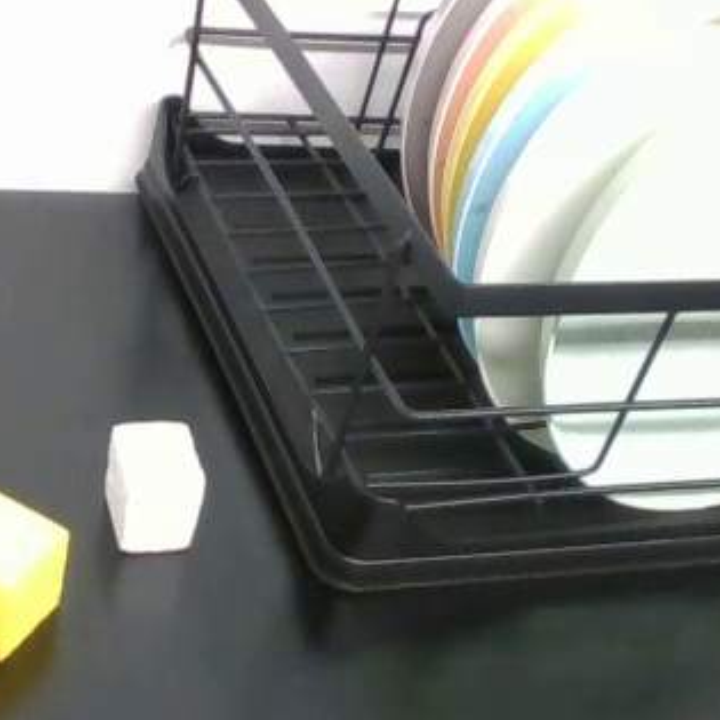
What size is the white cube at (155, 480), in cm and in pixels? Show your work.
Real span ≈ 4.8 cm
Edge pixels: (155, 424), (155, 552)
Span in pixels = 552 − 424 = 128 px
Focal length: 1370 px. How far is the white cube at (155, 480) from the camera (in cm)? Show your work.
Depth = focal length × real span ÷ span in pixels = 1370 × 4.8 ÷ 128 = 51.4 cm
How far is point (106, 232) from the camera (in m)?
0.686
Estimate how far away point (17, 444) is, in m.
0.555
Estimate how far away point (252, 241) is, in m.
0.686
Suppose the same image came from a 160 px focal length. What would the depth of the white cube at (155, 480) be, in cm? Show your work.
Depth = focal length × real span ÷ span in pixels = 160 × 4.8 ÷ 128 = 6.0 cm
